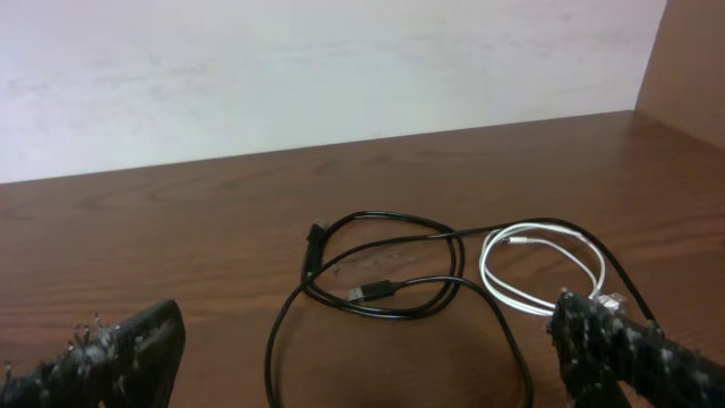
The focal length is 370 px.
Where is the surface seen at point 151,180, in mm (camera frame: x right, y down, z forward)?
(-316, -33, 555)

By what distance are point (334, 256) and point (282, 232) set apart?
0.08m

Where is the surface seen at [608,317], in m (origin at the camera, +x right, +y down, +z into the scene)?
(0.054, 0.025, 0.078)

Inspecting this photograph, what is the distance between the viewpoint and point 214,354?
286mm

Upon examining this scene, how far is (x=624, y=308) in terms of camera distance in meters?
0.29

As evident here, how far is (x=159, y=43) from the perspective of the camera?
51.1 centimetres

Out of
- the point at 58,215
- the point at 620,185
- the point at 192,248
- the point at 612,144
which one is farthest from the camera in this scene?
the point at 612,144

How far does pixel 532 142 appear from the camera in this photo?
560mm

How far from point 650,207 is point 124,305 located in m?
0.55

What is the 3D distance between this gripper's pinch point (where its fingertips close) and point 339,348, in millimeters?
203

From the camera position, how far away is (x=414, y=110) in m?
0.60

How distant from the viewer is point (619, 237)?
1.187ft

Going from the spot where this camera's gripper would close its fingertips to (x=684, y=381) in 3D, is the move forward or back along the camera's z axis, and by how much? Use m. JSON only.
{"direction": "back", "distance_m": 0.036}

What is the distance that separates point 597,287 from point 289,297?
263mm

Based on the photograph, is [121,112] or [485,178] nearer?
[485,178]

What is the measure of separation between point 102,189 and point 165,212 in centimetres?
15.2

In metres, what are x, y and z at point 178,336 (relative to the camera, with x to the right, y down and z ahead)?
(-0.046, 0.034, 0.093)

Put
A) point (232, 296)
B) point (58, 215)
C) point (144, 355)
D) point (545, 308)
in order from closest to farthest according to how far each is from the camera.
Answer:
point (144, 355), point (545, 308), point (232, 296), point (58, 215)

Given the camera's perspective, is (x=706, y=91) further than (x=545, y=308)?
Yes

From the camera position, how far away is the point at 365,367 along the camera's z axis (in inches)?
10.47

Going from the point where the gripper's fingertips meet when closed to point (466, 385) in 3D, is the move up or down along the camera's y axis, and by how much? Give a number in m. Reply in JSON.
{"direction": "down", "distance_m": 0.090}

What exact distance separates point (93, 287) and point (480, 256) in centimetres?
37.9

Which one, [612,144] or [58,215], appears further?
[612,144]

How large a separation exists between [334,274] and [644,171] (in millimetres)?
415

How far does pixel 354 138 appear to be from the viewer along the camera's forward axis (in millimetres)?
615

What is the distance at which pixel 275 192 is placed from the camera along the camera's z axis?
494mm

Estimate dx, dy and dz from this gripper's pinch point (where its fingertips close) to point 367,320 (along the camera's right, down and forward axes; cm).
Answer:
(0.7, 6.2, 20.8)
